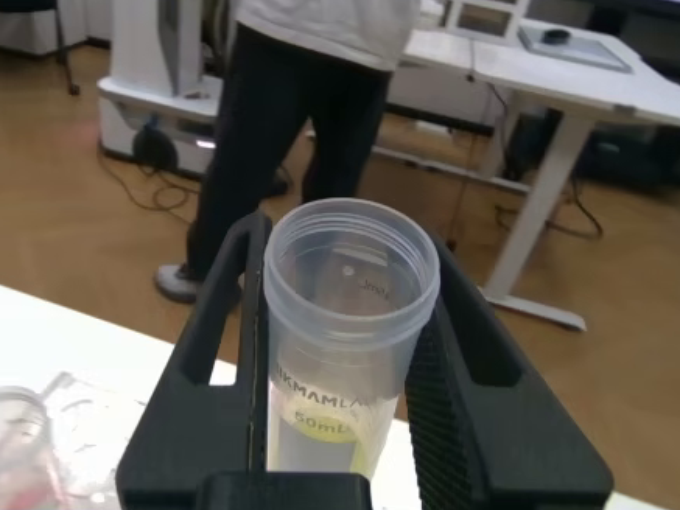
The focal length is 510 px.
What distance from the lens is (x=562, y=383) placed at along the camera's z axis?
1469mm

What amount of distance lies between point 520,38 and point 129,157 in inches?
59.64

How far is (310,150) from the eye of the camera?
2453 mm

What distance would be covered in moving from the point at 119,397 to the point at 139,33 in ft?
5.942

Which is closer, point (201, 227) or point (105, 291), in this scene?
point (201, 227)

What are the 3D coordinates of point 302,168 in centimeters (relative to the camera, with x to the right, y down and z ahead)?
(-17.2, -38.6, 225.8)

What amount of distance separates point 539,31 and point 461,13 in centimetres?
34.5

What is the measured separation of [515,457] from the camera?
0.257 feet

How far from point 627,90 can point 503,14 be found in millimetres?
434

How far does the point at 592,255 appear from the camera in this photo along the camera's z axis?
210.2cm

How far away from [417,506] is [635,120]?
1.232 meters

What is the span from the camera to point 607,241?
2.230 m

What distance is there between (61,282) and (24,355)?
120.3 centimetres

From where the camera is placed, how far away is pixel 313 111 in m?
1.164

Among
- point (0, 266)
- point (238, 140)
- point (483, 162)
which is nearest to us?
point (238, 140)

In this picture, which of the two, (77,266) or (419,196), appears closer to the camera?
(77,266)

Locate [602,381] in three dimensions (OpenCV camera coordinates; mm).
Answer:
(745, 362, 1511)

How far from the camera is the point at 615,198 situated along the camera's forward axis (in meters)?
2.623

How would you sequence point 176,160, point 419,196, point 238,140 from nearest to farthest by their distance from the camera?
point 238,140
point 176,160
point 419,196

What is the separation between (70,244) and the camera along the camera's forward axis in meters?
1.516

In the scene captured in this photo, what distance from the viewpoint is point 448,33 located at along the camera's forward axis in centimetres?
157.9

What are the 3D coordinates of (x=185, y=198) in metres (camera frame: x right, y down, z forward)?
(-0.584, -0.214, 1.865)

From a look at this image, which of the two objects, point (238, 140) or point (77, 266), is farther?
point (77, 266)
